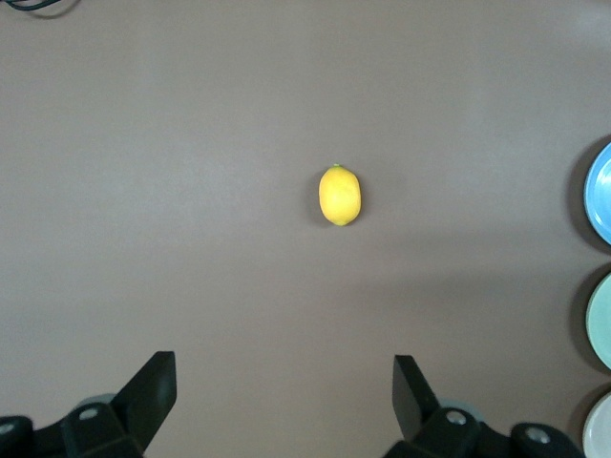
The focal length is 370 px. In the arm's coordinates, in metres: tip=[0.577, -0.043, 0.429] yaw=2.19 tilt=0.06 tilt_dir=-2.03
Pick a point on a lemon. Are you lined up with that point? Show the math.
Lemon: at (338, 190)
Where the gripper would land: (310, 263)
Gap right in the image ~ 0.042 m
Gap up in the image ~ 0.109 m
Image right, in the arm's axes = (cos(yaw), sin(yaw)) = (cos(2.19), sin(2.19)) = (-0.580, 0.814)
Image up, in the arm's axes = (-sin(yaw), cos(yaw)) = (-0.814, -0.580)
Move = gap right * image right + gap up * image up = 0.042 * (-0.580, 0.814) + 0.109 * (-0.814, -0.580) = (-0.113, -0.029) m
New position = tip + move = (0.577, -0.043) + (-0.113, -0.029) = (0.464, -0.072) m
Distance to move = sqrt((-0.113)**2 + (-0.029)**2) = 0.117 m
Lined up (within 0.02 m)? 0.117 >= 0.02, so no
